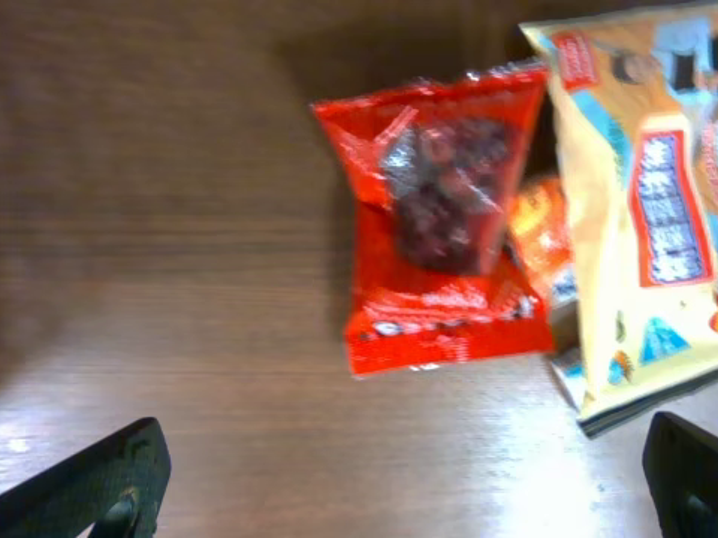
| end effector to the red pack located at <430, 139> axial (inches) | 6 |
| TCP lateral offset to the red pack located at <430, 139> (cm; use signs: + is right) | 1 |
